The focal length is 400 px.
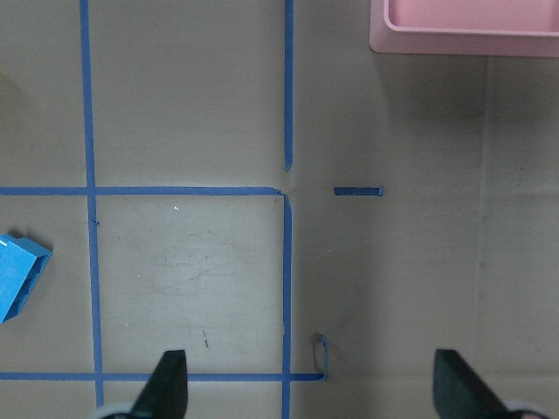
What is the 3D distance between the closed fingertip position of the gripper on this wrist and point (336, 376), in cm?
39.7

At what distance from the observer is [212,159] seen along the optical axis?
48.8cm

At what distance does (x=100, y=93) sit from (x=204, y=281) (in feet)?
0.844

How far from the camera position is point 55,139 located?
48.3cm

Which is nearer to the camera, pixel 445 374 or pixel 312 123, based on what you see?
pixel 445 374

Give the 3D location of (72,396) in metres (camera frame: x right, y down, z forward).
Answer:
(-0.272, 0.243, 0.518)

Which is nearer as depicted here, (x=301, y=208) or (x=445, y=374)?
(x=445, y=374)

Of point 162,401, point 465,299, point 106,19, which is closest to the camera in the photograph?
point 162,401

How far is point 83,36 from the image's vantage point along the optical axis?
470mm

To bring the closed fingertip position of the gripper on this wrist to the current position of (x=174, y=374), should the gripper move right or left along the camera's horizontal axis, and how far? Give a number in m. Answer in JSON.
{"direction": "left", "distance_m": 0.047}

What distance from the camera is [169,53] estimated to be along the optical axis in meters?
0.474

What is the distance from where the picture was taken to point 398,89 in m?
0.482

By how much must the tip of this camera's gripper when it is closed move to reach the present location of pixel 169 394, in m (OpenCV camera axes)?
(-0.047, -0.002, -0.038)

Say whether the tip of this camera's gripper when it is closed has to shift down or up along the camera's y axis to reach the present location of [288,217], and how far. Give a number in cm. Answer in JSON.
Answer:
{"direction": "up", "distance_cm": 4.7}

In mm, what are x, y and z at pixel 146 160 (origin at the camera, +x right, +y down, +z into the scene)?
(-165, -59, 487)

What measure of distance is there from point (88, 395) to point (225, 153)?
0.359 m

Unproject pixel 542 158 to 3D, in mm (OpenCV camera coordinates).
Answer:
(319, -62, 495)

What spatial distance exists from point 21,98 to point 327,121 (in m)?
0.364

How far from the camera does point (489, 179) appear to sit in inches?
19.54

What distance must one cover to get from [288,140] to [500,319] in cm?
35.3

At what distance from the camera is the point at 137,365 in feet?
1.688

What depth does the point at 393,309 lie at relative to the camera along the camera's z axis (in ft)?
1.680

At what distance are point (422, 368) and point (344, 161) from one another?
0.287 m

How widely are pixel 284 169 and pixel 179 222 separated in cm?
14.4

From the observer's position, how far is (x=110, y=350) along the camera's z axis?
1.682 feet

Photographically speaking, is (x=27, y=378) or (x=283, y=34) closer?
(x=283, y=34)

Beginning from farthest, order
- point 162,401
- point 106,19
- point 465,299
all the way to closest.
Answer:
point 465,299 > point 106,19 > point 162,401
